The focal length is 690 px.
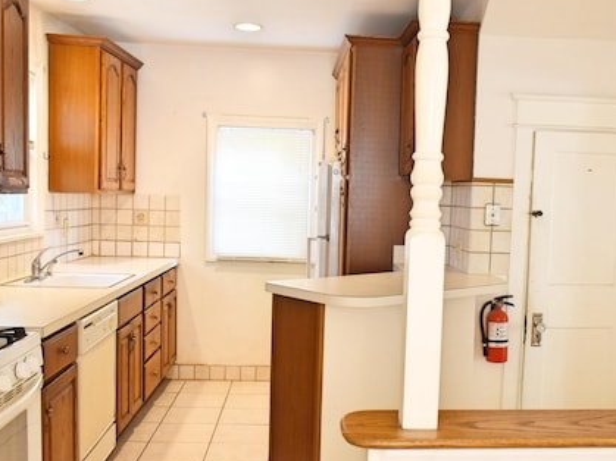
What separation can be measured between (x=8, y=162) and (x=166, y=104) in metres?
2.19

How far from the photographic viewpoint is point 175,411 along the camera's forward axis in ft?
14.5

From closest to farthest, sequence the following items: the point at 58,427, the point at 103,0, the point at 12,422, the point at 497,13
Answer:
the point at 12,422, the point at 58,427, the point at 497,13, the point at 103,0

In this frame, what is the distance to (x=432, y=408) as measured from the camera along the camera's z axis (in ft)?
5.20

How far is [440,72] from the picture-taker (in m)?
1.56

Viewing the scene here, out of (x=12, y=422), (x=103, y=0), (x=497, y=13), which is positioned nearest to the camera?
(x=12, y=422)

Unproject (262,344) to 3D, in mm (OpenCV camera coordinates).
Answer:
(-336, 852, 5143)

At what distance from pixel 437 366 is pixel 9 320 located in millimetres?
1769

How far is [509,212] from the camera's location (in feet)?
11.1

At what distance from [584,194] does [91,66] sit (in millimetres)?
2952

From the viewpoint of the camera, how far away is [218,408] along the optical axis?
14.7 ft

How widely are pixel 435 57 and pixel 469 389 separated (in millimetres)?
2182

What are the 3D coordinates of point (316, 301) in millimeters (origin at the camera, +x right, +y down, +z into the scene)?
(37, 284, 2721)

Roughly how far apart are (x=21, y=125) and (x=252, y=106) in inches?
85.0

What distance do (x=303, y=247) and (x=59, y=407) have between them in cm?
262

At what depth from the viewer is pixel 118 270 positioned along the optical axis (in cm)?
420

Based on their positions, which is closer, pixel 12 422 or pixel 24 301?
pixel 12 422

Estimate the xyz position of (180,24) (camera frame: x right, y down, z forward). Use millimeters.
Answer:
(-783, -1275, 4370)

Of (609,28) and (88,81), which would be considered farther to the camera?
(88,81)

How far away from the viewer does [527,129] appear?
337cm

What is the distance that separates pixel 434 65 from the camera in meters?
1.55

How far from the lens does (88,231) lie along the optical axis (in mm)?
4999

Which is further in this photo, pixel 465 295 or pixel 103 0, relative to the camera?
pixel 103 0
